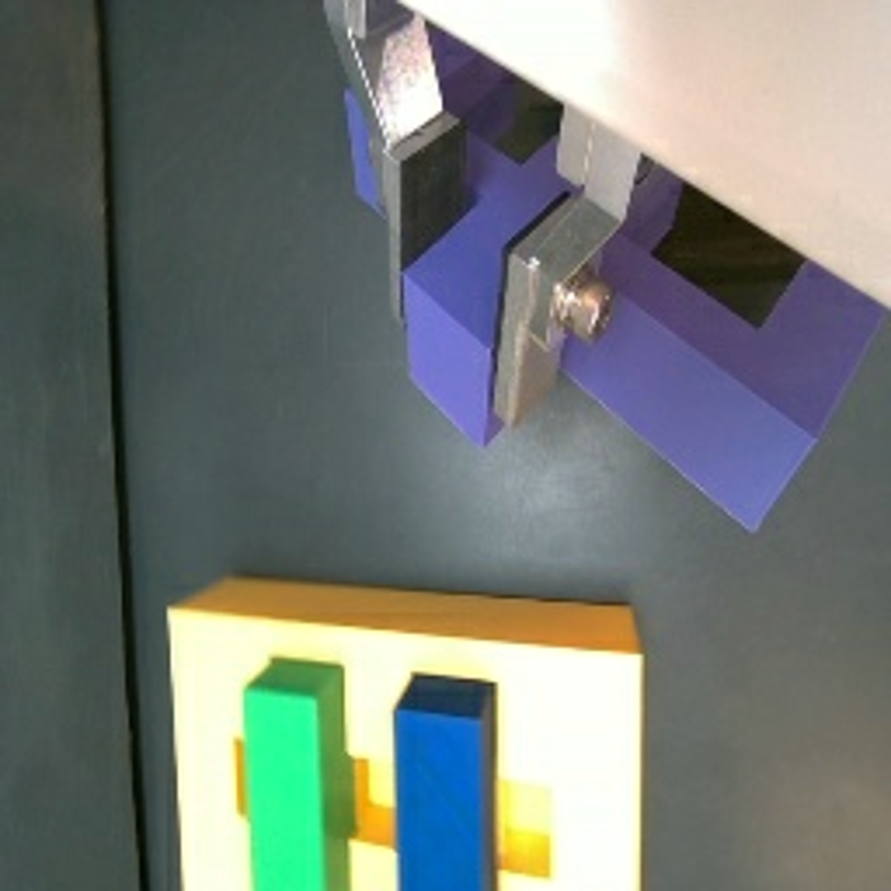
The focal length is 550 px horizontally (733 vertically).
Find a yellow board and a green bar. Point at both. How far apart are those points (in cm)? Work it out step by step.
Yellow board: at (569, 676), depth ≈ 22.9 cm
Green bar: at (301, 812), depth ≈ 23.7 cm
Gap across the image ≈ 12.4 cm
Depth gap = 23.7 - 22.9 = 0.8 cm
Distance = sqrt(gap across the image^2 + depth gap^2) = sqrt(12.4^2 + 0.8^2) = 12.4 cm
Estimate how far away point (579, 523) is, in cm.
27.6
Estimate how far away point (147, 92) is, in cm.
32.4
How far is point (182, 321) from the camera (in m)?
0.328
